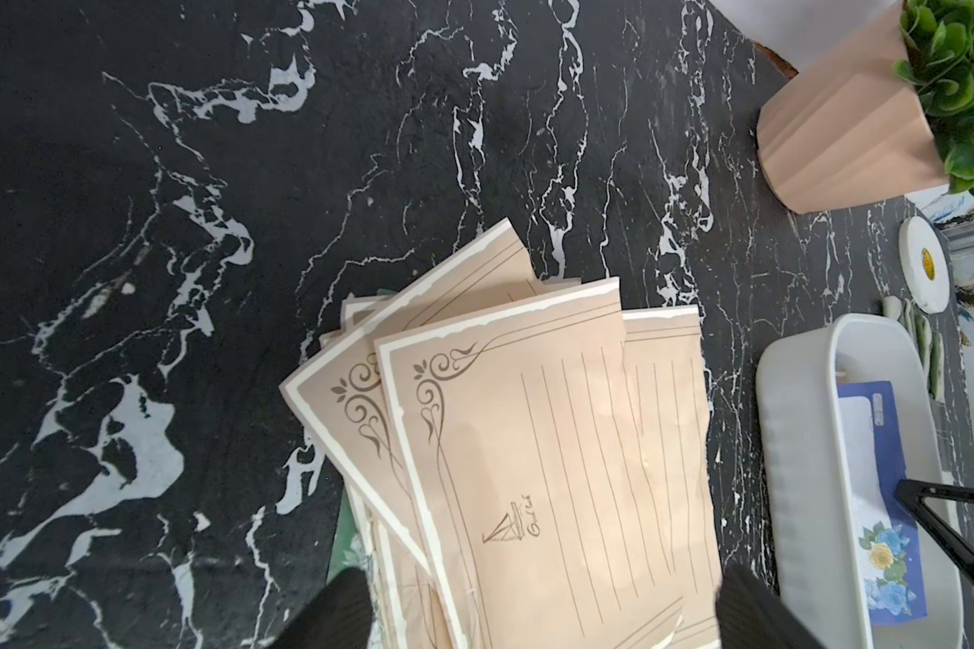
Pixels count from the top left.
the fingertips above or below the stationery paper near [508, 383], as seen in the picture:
below
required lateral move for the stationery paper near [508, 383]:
left
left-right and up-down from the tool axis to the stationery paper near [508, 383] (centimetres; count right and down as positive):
-1.8, 3.0
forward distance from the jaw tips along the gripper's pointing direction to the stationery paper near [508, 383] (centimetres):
11.7
